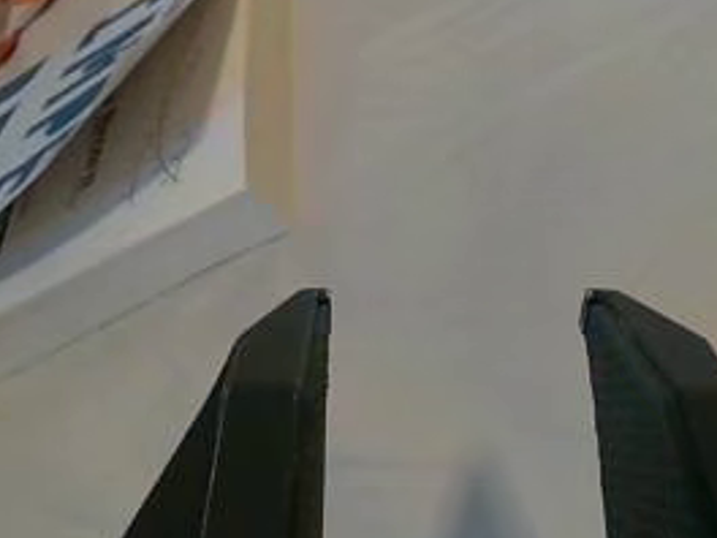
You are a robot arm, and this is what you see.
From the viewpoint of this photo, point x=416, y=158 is 237 millimeters away.
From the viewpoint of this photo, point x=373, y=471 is 191 millimeters away.
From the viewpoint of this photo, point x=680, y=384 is 88 millimeters away.
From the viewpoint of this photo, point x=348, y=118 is 263 millimeters away.
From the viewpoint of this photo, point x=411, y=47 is 262 millimeters away.
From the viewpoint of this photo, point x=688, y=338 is 98 millimeters away.
